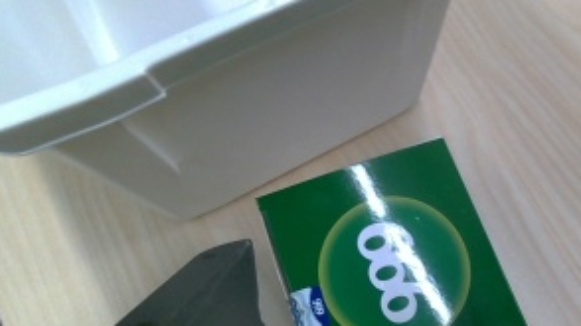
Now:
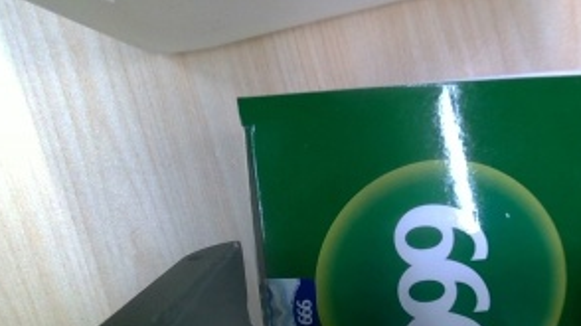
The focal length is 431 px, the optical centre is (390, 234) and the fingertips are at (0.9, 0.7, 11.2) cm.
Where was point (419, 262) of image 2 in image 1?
[376, 257]
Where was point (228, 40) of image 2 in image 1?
[231, 198]
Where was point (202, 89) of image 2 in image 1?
[217, 235]
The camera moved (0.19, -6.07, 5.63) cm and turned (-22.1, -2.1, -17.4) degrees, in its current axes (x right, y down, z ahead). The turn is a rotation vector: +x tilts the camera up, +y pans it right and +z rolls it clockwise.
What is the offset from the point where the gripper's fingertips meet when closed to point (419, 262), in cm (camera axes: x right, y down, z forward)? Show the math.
Same point in image 1: (376, 257)
Lens distortion: small
With the camera's turn undone = (376, 257) rotated by (22.1, 2.1, 17.4) degrees = (411, 85)
Shift in y = 85 - 262 = -177 px
Pixels from centre = 85 - 234 = -149 px
Depth = (focal length × move down - pixels from centre × move ahead) / shift = (431 × (-6.07) - (-149) × 5.63) / (-177) = (-2616.17 - (-838.87)) / (-177) = -1777.3 / (-177) = 10.0 cm
Right of the camera = (x - centre x) × depth / focal length = (419 - 390) × 10.0 / 431 = 0.7 cm
Down from the camera = (y - centre y) × depth / focal length = (262 - 234) × 10.0 / 431 = 0.6 cm
From the fingertips = (right, down, depth) - fingertips = (0.7, 0.6, 10.0) - (0.9, 0.7, 11.2) = (-0.2, -0.1, -1.2) cm
Between the fingers? yes
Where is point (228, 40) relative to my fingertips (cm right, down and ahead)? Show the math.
Same point in image 1: (231, 198)
Lens distortion: small
With the camera's turn undone = (231, 198) rotated by (22.1, 2.1, 17.4) degrees = (275, -33)
Shift in y = -33 - 40 = -73 px
Pixels from centre = -33 - 234 = -267 px
Depth = (focal length × move down - pixels from centre × move ahead) / shift = (431 × (-6.07) - (-267) × 5.63) / (-73) = (-2616.17 - (-1503.21)) / (-73) = -1112.96 / (-73) = 15.2 cm
Right of the camera = (x - centre x) × depth / focal length = (228 - 390) × 15.2 / 431 = -5.7 cm
Down from the camera = (y - centre y) × depth / focal length = (40 - 234) × 15.2 / 431 = -6.8 cm
From the fingertips = (right, down, depth) - fingertips = (-5.7, -6.8, 15.2) - (0.9, 0.7, 11.2) = (-6.6, -7.5, 4.0) cm
Between the fingers? no
